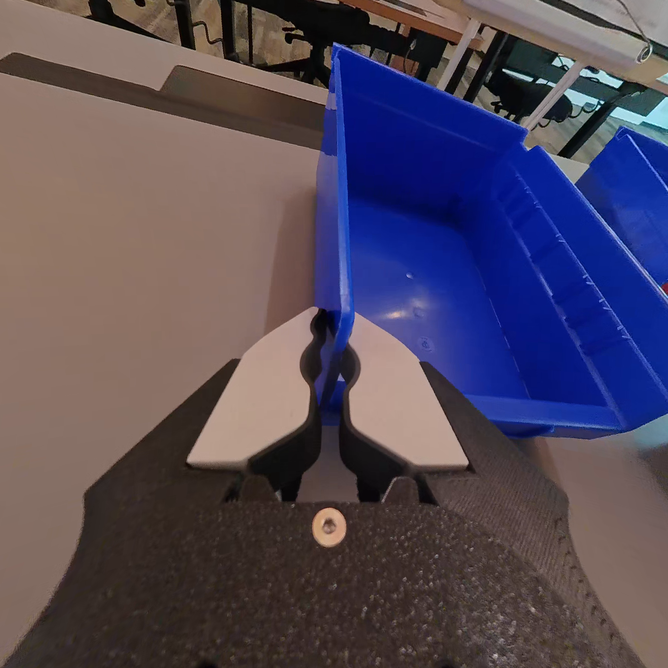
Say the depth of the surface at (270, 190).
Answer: ~30.0cm
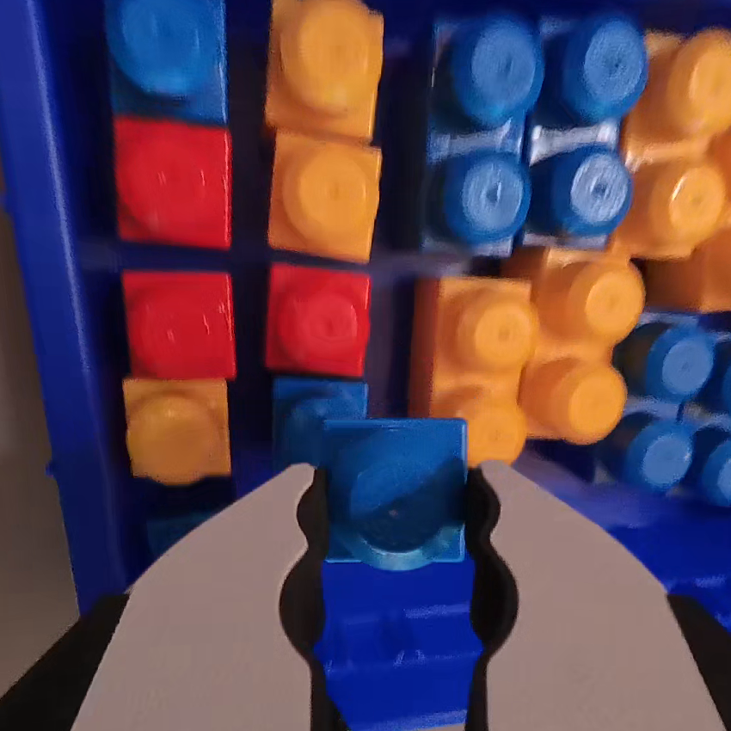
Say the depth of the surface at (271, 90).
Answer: ~21.6cm
